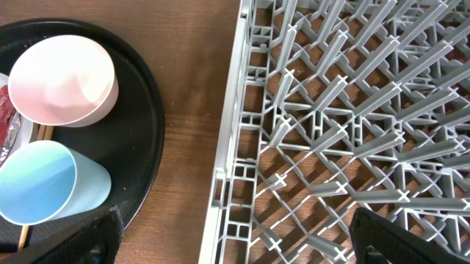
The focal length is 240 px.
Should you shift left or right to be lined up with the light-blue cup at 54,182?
Left

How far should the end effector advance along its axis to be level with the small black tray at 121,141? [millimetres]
209 millimetres

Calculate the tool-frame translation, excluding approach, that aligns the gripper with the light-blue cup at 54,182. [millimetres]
205 millimetres to the left; 95 millimetres down

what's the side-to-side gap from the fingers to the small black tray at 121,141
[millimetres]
150 millimetres to the left

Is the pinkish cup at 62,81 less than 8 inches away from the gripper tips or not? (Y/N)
N

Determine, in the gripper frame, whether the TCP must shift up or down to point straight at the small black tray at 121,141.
Down

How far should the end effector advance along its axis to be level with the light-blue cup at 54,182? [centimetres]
14.8 centimetres

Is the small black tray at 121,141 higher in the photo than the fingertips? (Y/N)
Y

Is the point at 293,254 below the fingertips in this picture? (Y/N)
Y

